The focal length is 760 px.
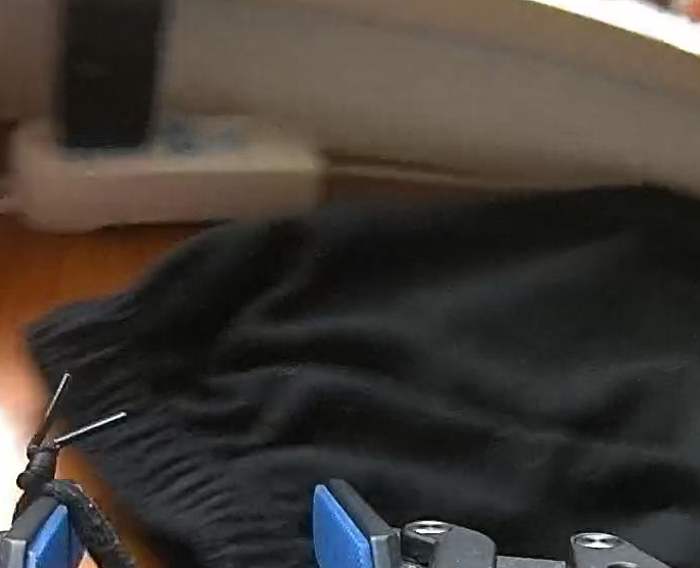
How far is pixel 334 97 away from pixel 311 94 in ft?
0.04

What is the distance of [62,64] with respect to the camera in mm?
257

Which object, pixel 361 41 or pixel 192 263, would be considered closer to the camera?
pixel 192 263

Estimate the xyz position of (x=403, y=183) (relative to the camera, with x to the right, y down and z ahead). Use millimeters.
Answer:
(27, -49, 378)

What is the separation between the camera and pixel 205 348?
0.22 metres

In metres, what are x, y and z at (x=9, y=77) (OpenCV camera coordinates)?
(-0.148, -0.094, 0.309)

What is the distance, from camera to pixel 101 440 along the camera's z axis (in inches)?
7.38

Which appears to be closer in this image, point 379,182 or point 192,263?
point 192,263

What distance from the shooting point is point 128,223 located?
29.3 centimetres

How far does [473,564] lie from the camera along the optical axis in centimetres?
9.6

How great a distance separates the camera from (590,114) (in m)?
0.41

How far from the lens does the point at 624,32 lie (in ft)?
1.17

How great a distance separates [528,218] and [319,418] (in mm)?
166

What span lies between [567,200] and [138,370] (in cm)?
22.3

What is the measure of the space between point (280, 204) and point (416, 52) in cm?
10.5

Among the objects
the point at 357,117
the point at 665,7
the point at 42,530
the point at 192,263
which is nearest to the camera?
the point at 42,530

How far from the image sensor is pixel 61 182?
0.894 feet

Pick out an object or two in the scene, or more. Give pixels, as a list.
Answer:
- black garment (543, 390)
